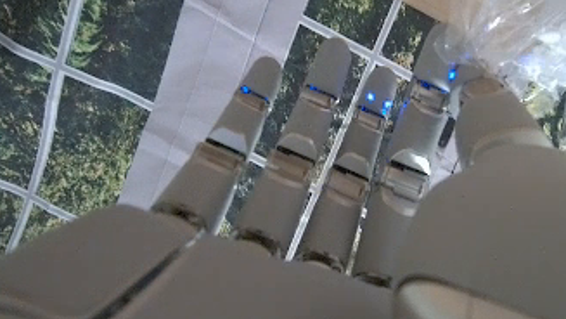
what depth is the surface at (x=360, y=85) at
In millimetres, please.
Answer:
549
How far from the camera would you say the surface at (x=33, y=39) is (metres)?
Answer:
0.623
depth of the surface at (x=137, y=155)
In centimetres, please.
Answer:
64.5
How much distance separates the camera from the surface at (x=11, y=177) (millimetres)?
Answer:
691
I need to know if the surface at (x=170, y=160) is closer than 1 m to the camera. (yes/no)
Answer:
Yes
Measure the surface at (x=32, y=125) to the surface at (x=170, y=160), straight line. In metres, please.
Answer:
0.198
